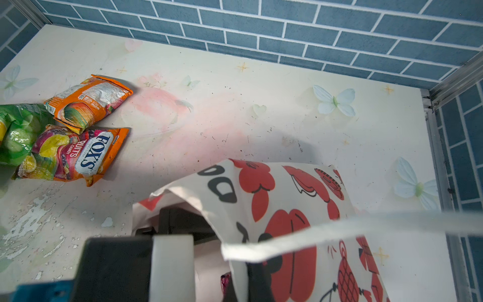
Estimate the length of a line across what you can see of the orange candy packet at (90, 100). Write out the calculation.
Physical size ≈ 9.3 cm
Edges: (79, 84), (102, 118)
Size in pixels = √((102 - 79)² + (118 - 84)²) = 41 px
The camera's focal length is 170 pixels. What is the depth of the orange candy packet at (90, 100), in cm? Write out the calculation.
Distance from the camera = focal length · physical size / size in pixels = 170 · 9.3 / 41 = 38.6 cm
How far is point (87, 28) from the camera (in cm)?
53.7
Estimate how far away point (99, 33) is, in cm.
50.4
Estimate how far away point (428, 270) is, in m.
0.294
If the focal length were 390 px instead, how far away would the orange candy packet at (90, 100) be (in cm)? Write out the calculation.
Distance from the camera = focal length · physical size / size in pixels = 390 · 9.3 / 41 = 88.5 cm
